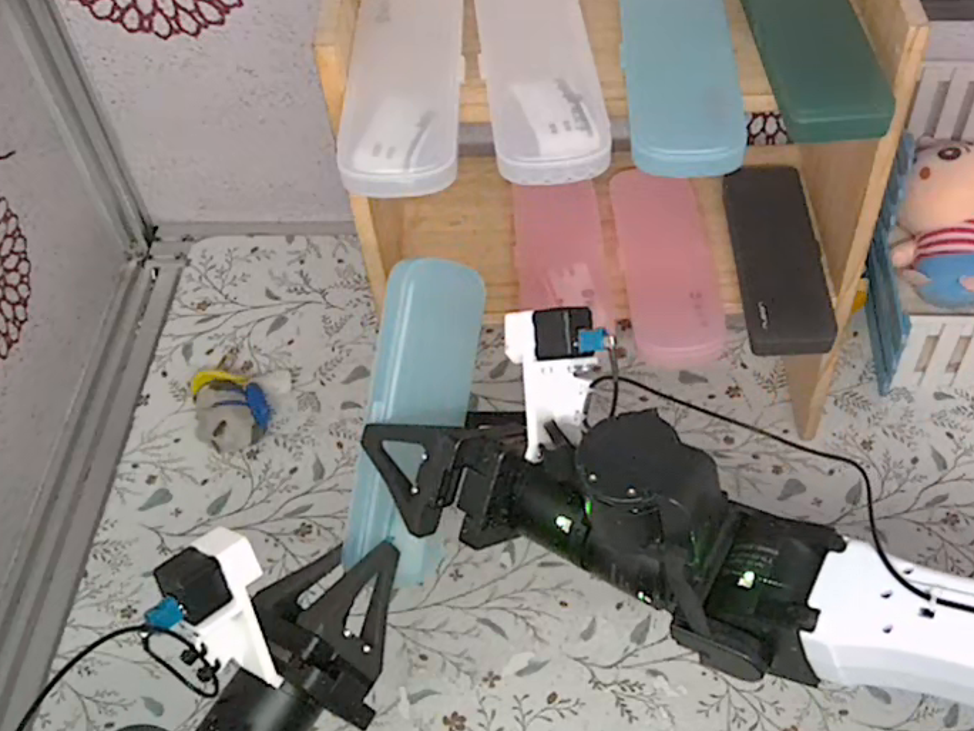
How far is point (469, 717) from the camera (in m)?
0.884
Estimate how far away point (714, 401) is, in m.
1.093
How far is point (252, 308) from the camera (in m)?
1.172
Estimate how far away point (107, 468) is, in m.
1.055
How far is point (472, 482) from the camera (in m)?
0.616
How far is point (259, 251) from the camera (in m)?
1.223
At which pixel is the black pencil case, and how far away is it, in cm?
(783, 277), 89.6 cm
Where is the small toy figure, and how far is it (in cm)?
(231, 413), 101.8 cm
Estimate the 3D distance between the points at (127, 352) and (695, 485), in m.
0.839
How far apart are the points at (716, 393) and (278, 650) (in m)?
0.588
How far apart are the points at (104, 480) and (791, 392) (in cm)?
69.2
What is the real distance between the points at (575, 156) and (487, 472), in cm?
20.5
